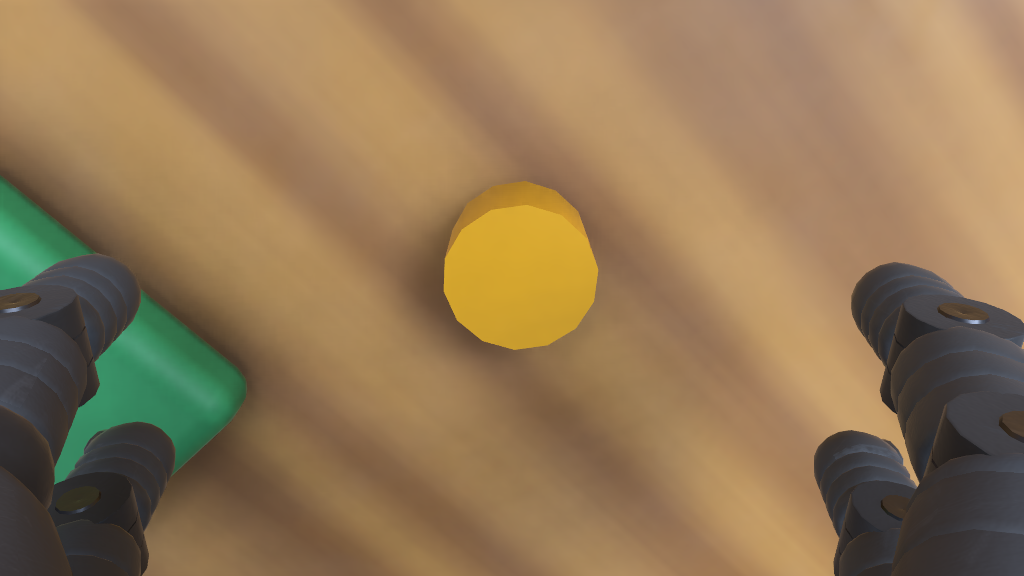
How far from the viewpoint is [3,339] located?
9.0 centimetres

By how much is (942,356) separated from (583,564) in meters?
0.154

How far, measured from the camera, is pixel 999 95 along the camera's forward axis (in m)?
0.164

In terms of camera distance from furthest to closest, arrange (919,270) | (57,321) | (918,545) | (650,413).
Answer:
(650,413)
(919,270)
(57,321)
(918,545)

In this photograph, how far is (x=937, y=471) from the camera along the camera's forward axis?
0.236 feet

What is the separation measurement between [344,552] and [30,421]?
0.500ft

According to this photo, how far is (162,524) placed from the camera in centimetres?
21.3

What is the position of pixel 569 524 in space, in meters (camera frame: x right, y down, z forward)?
(0.018, 0.074, 0.213)

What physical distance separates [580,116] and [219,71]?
0.086m

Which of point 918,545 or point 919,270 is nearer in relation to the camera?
point 918,545

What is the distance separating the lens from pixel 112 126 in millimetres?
166

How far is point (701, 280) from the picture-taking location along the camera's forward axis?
182mm

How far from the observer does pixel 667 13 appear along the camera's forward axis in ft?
0.514

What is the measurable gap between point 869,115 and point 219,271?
0.168 metres

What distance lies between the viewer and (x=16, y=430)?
75mm

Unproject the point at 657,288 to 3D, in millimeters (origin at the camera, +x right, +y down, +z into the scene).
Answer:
(39, 0, 183)

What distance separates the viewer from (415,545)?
0.216 m

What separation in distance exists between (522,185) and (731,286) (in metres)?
0.063

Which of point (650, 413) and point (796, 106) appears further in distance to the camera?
point (650, 413)

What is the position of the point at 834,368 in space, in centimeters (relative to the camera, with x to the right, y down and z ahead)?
(9.0, 2.3, 19.2)

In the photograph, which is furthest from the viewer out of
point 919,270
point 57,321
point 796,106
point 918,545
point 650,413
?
point 650,413

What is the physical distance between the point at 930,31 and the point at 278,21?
150 millimetres
